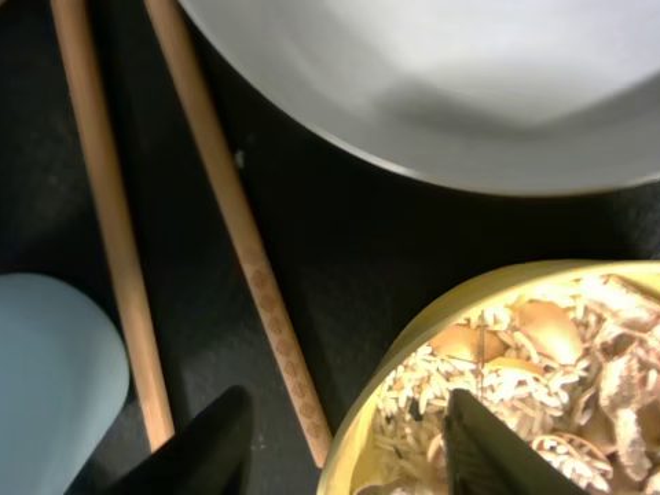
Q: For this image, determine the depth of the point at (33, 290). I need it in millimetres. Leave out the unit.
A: 124
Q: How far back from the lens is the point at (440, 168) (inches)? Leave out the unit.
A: 4.1
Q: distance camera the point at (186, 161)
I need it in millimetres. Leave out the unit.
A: 128
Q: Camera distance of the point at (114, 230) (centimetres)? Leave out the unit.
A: 13.1
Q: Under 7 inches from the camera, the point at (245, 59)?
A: yes
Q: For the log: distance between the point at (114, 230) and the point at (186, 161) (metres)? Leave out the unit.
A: 0.029
